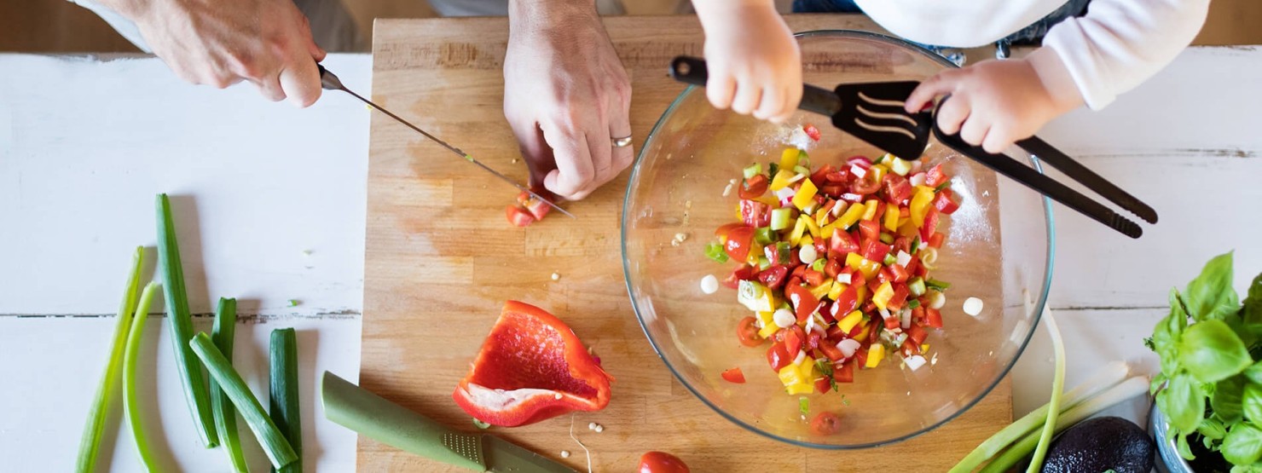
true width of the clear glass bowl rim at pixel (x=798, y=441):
0.264 metres
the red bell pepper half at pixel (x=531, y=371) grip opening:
0.077 metres
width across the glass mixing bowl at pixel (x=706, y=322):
0.269 metres
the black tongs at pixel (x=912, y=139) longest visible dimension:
0.269 metres
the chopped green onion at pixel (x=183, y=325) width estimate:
0.014 metres
